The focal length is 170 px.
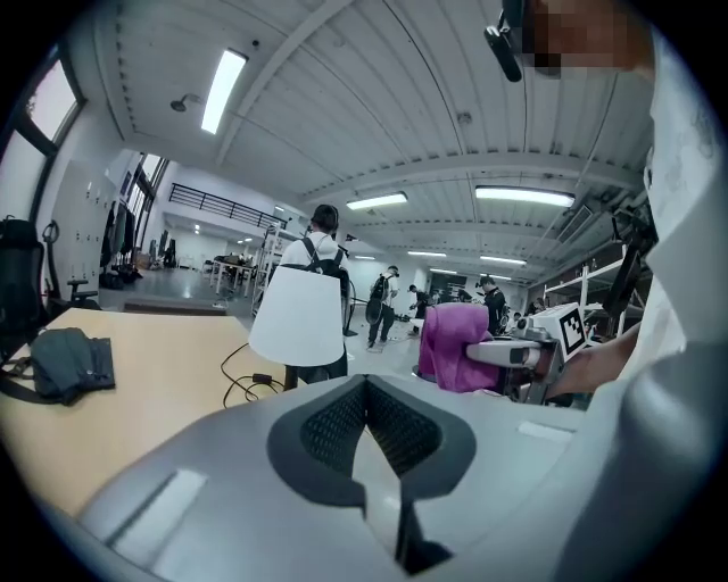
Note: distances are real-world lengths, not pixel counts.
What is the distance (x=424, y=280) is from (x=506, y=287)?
258.5cm

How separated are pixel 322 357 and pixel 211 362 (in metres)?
0.481

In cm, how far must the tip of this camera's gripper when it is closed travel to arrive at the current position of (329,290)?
24.8

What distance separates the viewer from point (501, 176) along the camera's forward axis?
167.6cm

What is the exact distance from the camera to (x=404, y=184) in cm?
254.6

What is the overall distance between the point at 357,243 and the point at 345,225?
0.653 m

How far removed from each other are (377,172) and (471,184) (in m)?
1.451

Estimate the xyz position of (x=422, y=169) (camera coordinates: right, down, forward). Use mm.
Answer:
(777, -1590, 1925)

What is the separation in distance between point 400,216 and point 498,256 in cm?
292.8

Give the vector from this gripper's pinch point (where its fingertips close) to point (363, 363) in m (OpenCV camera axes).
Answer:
(-0.008, 1.023, 2.318)

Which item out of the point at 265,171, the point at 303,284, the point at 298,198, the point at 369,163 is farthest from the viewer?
the point at 298,198

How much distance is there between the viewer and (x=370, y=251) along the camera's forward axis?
16.455 feet

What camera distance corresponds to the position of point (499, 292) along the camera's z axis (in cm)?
209.5

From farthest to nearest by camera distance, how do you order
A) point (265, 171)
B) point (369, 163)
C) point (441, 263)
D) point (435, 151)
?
point (441, 263), point (265, 171), point (369, 163), point (435, 151)

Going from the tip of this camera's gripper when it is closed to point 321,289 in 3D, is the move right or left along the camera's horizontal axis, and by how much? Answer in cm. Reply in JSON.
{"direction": "left", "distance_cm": 9.0}

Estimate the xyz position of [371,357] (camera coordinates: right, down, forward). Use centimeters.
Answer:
(13.0, 109.3, 269.1)

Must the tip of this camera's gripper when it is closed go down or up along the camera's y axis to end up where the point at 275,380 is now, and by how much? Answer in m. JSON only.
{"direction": "down", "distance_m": 0.237}

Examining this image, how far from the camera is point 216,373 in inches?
15.97

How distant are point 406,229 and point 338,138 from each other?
282.0 centimetres

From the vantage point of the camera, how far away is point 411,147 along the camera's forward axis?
67.78 inches

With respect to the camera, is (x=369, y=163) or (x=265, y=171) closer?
(x=369, y=163)

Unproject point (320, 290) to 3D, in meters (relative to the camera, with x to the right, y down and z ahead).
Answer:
(-0.084, 0.000, 0.329)

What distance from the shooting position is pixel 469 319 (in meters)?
0.191

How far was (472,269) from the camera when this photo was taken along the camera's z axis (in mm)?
4623

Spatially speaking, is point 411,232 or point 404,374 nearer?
point 404,374

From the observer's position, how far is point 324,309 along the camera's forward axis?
326 mm

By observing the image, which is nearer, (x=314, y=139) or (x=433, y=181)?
(x=314, y=139)
